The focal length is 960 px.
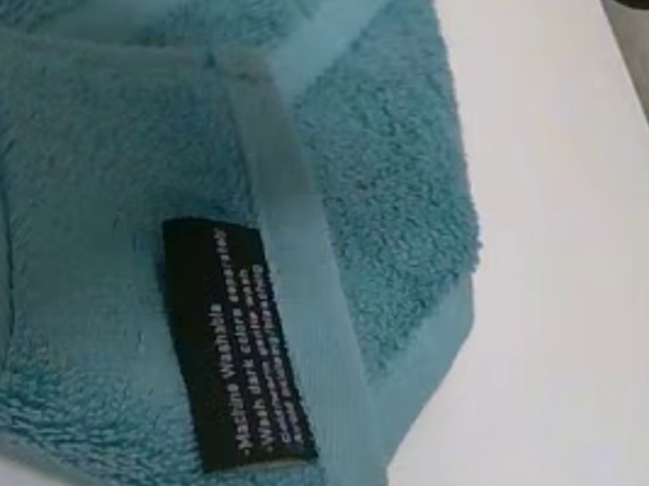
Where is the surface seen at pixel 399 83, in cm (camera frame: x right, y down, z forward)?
(2.2, -4.6, 27.7)

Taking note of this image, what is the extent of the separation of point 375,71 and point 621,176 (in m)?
0.258

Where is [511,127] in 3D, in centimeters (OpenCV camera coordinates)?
(7.9, -4.9, 40.6)

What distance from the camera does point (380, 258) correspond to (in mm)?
248

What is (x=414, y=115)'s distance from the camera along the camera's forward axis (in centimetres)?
27.4

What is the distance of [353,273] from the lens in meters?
0.240

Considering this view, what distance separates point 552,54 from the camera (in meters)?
0.479

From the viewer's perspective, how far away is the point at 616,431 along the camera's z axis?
38.5 cm

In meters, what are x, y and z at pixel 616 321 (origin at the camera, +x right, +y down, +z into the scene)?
(0.125, 0.033, 0.425)

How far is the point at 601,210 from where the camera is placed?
455mm

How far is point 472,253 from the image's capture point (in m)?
0.270

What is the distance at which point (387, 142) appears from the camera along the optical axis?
264 mm

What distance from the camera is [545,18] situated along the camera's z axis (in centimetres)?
49.2
